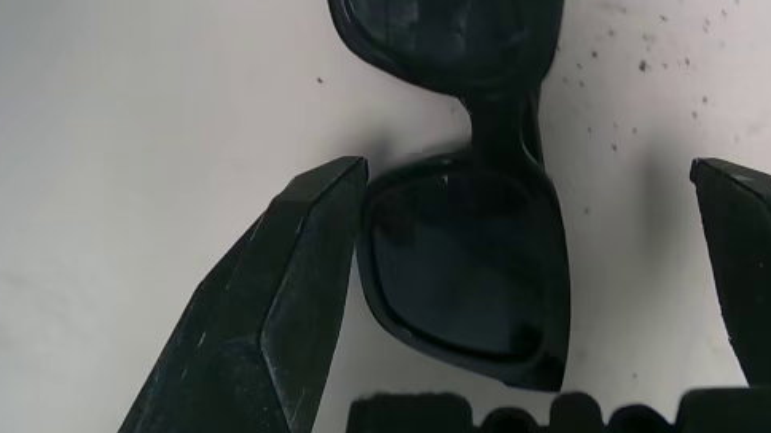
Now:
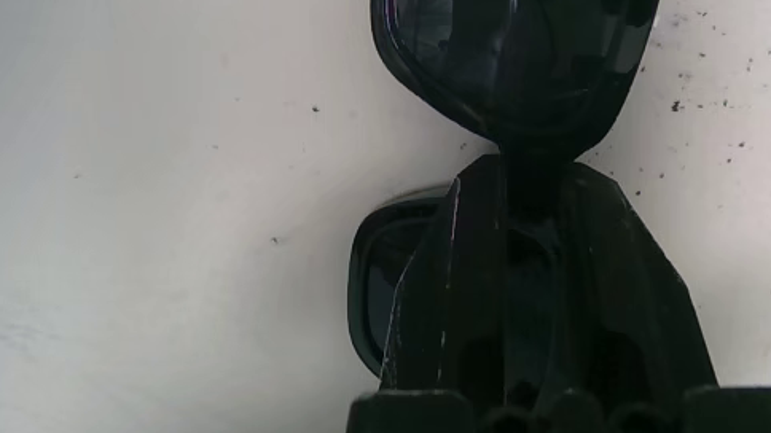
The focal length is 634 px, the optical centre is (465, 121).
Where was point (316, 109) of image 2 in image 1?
[321, 80]
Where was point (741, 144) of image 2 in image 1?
[705, 99]
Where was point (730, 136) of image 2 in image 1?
[694, 92]
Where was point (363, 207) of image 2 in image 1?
hidden
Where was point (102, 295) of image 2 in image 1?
[132, 261]
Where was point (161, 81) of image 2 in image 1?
[182, 59]
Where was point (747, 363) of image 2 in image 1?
hidden
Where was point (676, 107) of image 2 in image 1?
[643, 67]
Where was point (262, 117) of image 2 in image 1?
[272, 88]
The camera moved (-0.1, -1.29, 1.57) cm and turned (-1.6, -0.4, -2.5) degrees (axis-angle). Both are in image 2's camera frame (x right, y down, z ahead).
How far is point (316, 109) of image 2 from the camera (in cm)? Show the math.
Match in image 1: (321, 80)
Lens distortion: small
Corrected for the turn = (321, 80) rotated by (1.6, 0.4, 2.5) degrees = (328, 56)
Parallax in y = 56 - 109 = -53 px
Pixels from centre = 56 - 121 = -65 px
Depth = (focal length * move down - pixels from centre * move ahead) / parallax = (634 * (-1.29) - (-65) * 1.57) / (-53) = (-817.86 - (-102.05)) / (-53) = -715.81 / (-53) = 13.5 cm
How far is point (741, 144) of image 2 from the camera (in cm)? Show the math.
Match in image 1: (705, 99)
Lens distortion: small
Corrected for the turn = (705, 99) rotated by (1.6, 0.4, 2.5) degrees = (711, 92)
Parallax in y = 92 - 144 = -52 px
Pixels from centre = 92 - 121 = -29 px
Depth = (focal length * move down - pixels from centre * move ahead) / parallax = (634 * (-1.29) - (-29) * 1.57) / (-52) = (-817.86 - (-45.53)) / (-52) = -772.33 / (-52) = 14.9 cm
